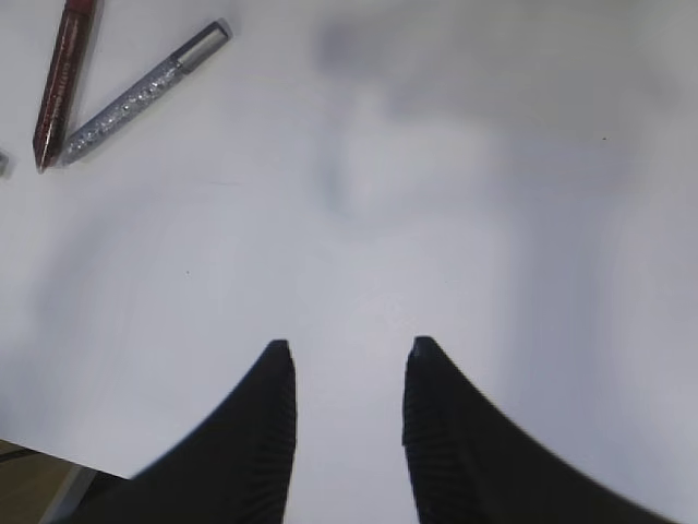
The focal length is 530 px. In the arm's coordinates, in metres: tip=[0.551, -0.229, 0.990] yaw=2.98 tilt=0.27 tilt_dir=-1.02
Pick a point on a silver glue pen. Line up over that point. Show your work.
Silver glue pen: at (180, 64)
Where the gripper would land: (399, 213)
Error right in the image ~ -0.125 m
Error up in the image ~ 0.082 m
Image right, in the arm's axes = (cos(yaw), sin(yaw)) = (cos(2.98), sin(2.98)) = (-0.987, 0.161)
Image up, in the arm's axes = (-sin(yaw), cos(yaw)) = (-0.161, -0.987)
Move = error right * image right + error up * image up = -0.125 * (-0.987, 0.161) + 0.082 * (-0.161, -0.987) = (0.110, -0.101) m
Goal = tip + move = (0.551, -0.229) + (0.110, -0.101) = (0.661, -0.330) m
Distance to move = sqrt(0.110**2 + (-0.101)**2) = 0.149 m
Already lined up (within 0.02 m)? 0.149 >= 0.02, so no
